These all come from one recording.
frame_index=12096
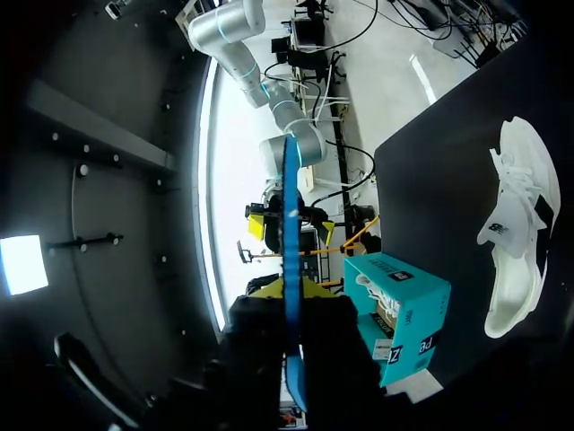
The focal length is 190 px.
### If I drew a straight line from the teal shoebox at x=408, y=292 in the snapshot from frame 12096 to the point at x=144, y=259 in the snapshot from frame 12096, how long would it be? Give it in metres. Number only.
3.30

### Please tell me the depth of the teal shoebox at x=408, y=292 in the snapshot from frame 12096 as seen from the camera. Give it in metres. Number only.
0.32

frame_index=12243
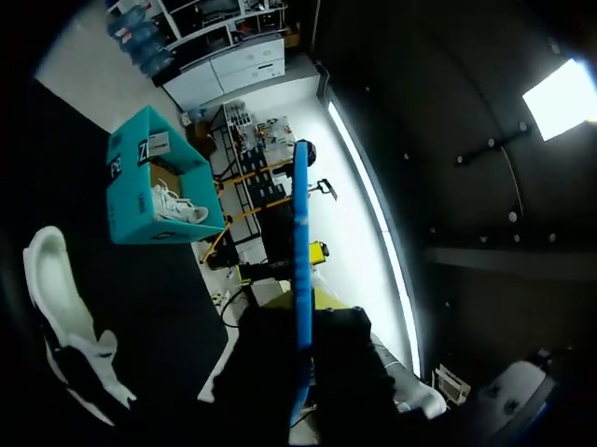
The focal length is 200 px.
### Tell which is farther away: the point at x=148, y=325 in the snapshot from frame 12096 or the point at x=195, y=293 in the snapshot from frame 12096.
point at x=195, y=293 in the snapshot from frame 12096

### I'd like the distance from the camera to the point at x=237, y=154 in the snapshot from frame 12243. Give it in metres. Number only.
2.80

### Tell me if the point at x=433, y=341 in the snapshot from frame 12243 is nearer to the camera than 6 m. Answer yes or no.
yes

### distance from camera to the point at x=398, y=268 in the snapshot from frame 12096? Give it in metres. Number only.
0.46

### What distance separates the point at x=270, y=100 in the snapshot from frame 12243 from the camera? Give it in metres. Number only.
3.20

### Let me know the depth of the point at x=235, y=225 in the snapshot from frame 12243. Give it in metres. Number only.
3.16

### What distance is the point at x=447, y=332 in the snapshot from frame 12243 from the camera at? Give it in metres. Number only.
2.68

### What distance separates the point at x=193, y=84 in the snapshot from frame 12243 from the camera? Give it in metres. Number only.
2.04

